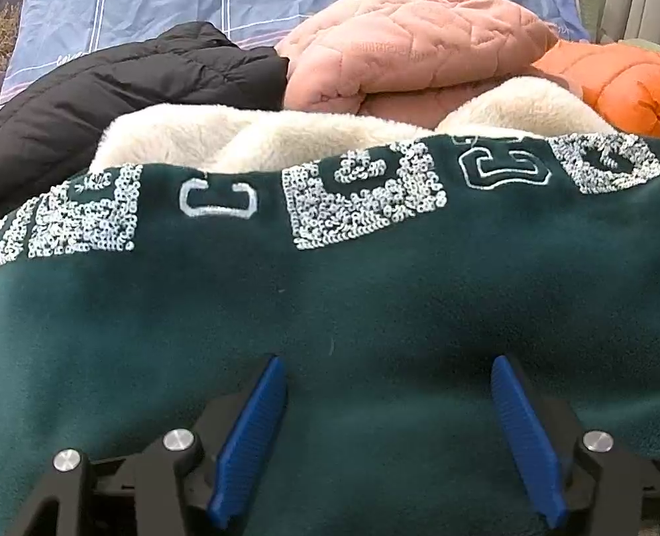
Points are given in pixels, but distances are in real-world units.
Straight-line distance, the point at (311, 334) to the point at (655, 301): 11.1 cm.
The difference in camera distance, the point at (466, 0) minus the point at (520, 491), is 15.8 cm.
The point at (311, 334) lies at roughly 11.1 cm from the camera.
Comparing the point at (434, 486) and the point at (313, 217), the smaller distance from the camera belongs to the point at (434, 486).
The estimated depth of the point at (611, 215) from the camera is 11.8 cm.
